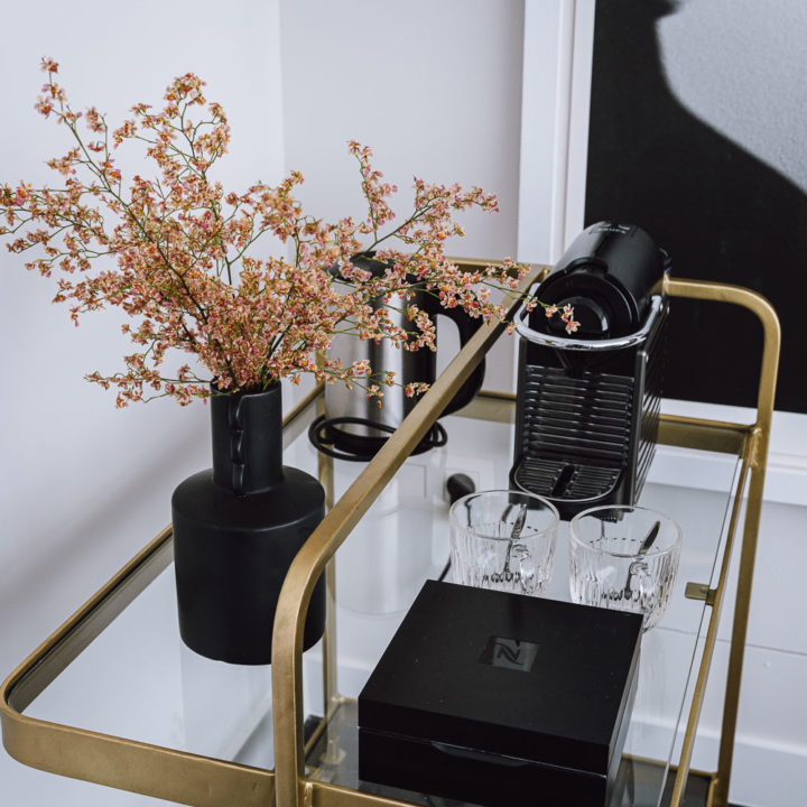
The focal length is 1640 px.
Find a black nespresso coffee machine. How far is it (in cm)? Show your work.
Location: (593, 372)
Endpoints: (568, 518), (618, 224)
Span in pixels = sqrt((618 - 568)^2 + (518 - 224)^2) = 298 px
Real span: about 27.0 cm
Distance from the camera = focal length * real span / span in pixels = 1640 * 27.0 / 298 = 148.6 cm
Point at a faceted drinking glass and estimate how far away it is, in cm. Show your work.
Location: (624, 559)
Endpoints: (571, 521), (669, 593)
Span in pixels = sqrt((669 - 571)^2 + (593 - 521)^2) = 122 px
Real span: about 10.2 cm
Distance from the camera = focal length * real span / span in pixels = 1640 * 10.2 / 122 = 137.1 cm
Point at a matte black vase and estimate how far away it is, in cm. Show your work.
Location: (243, 532)
Endpoints: (232, 662), (254, 393)
Span in pixels = sqrt((254 - 232)^2 + (662 - 393)^2) = 270 px
Real span: about 20.9 cm
Distance from the camera = focal length * real span / span in pixels = 1640 * 20.9 / 270 = 126.9 cm
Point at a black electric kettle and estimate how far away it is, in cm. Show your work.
Location: (408, 367)
Endpoints: (339, 456), (437, 302)
Span in pixels = sqrt((437 - 339)^2 + (456 - 302)^2) = 183 px
Real span: about 17.9 cm
Distance from the camera = focal length * real span / span in pixels = 1640 * 17.9 / 183 = 160.4 cm
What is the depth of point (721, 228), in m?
1.792
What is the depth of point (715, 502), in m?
1.561
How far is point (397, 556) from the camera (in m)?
1.484
